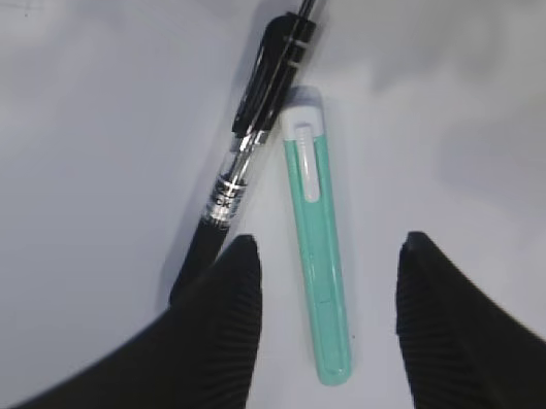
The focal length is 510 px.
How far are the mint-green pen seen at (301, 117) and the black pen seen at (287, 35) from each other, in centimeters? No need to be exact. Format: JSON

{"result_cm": 3}

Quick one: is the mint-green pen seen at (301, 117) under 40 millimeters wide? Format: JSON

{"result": true}

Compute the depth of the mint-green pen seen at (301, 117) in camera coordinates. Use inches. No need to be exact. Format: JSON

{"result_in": 7}

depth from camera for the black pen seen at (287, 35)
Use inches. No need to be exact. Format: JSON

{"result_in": 7}

